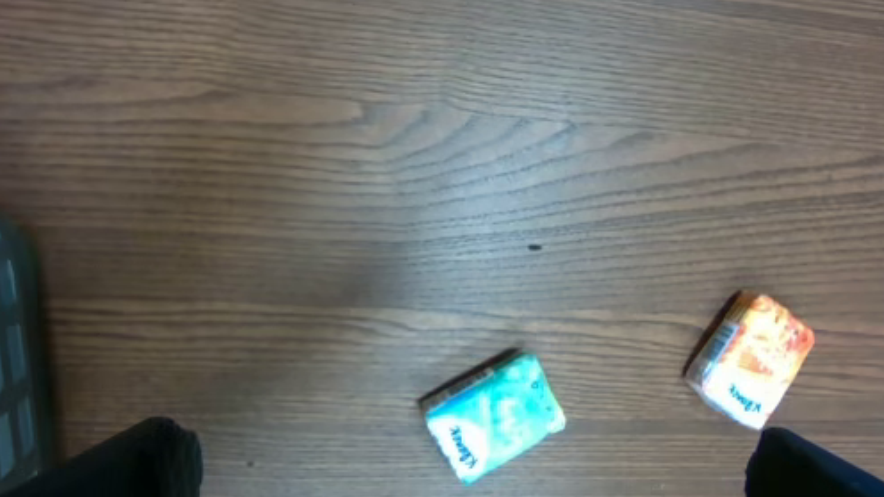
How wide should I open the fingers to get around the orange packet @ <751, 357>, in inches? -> 2.4 inches
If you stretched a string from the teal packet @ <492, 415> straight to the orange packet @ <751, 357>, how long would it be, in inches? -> 6.7 inches
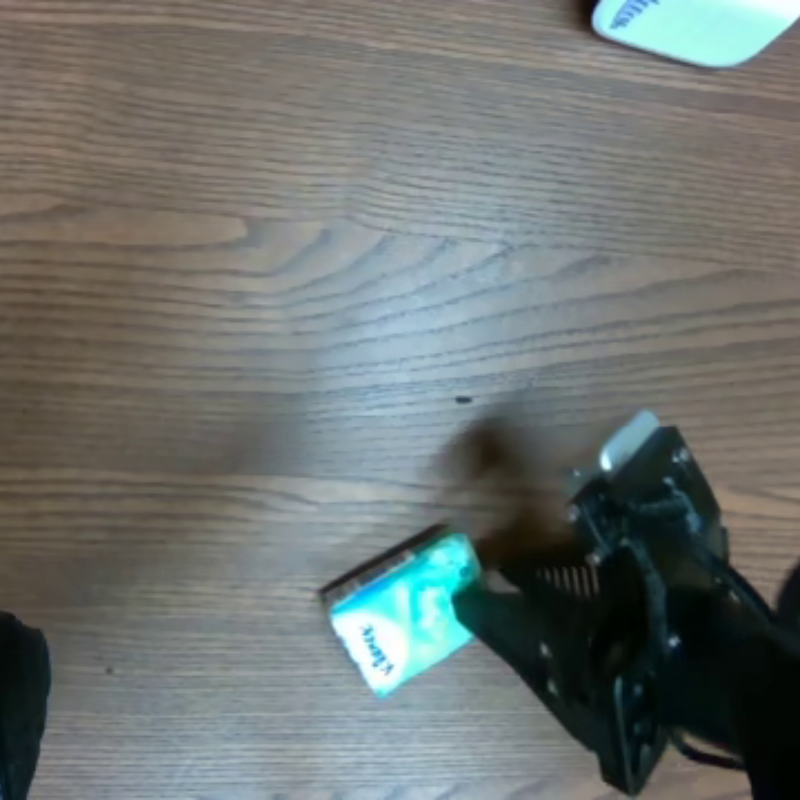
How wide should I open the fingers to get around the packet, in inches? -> 2.9 inches
